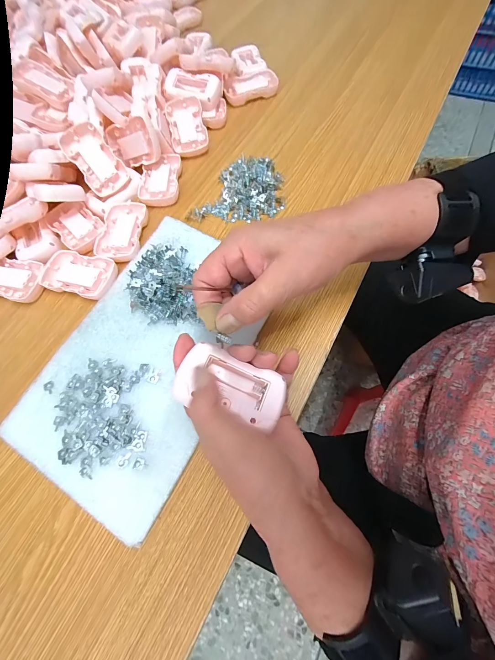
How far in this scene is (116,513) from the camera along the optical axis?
0.239 meters

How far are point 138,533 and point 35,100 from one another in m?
0.606

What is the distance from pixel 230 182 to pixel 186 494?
0.380 m

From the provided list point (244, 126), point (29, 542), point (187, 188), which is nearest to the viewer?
point (29, 542)

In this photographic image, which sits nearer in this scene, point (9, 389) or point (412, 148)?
point (9, 389)

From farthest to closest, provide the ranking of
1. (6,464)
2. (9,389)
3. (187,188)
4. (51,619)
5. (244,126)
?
(244,126) → (187,188) → (9,389) → (6,464) → (51,619)

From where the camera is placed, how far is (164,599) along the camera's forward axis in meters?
0.223

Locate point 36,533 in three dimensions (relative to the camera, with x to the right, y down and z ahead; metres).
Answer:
(-0.189, 0.182, 0.249)

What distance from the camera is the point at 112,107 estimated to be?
38.2cm

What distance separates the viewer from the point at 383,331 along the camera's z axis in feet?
1.811

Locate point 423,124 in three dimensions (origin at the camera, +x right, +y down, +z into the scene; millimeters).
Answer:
(261, -305, 414)

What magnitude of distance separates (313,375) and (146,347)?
0.177m

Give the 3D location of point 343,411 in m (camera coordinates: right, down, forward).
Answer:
(0.320, 0.274, 0.929)

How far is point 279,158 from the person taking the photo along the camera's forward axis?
41.3 cm

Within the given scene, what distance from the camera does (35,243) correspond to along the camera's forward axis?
0.364 m

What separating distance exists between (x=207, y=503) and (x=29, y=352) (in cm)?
26.3

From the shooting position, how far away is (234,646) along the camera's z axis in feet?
2.571

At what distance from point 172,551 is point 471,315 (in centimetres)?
54.5

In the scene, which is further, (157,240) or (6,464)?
(157,240)

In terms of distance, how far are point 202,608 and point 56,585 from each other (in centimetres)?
12.4

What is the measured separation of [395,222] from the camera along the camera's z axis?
204mm

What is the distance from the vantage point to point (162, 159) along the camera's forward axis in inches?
16.20

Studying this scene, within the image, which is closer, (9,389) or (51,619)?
(51,619)
